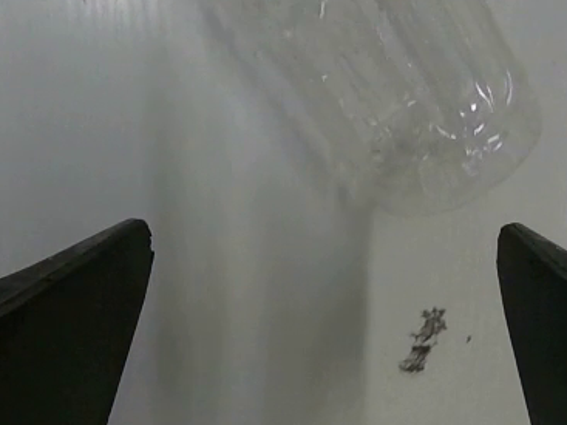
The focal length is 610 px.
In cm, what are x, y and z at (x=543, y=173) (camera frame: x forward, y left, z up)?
(24.6, -11.0, 1.6)

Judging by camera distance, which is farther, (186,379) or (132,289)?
(186,379)

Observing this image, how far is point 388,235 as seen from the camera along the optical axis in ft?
0.76

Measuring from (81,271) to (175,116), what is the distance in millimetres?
92

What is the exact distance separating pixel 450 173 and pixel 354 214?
0.04m

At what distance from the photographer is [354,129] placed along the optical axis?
0.711ft

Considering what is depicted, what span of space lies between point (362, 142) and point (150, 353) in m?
0.10

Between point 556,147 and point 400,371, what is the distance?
0.374 ft

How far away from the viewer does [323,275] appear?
9.01 inches

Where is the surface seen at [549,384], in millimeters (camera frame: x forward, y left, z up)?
(110, -49, -31)

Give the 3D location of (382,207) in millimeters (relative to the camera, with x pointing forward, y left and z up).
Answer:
(229, -38, 2)

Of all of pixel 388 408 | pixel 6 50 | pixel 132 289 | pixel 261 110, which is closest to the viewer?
pixel 132 289

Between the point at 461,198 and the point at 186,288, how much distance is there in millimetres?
111

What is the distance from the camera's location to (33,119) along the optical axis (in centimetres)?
18.8

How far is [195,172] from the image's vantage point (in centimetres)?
20.5

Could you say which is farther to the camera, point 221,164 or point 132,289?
point 221,164

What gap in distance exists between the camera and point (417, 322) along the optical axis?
0.25 meters

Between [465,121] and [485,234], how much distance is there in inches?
1.93

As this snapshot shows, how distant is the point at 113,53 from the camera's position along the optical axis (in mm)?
189

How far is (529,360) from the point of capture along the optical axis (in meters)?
0.12

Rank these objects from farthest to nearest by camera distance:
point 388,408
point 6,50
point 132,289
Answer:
point 388,408 → point 6,50 → point 132,289

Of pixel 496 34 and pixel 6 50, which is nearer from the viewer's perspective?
pixel 6 50

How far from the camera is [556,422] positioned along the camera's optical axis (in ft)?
0.35
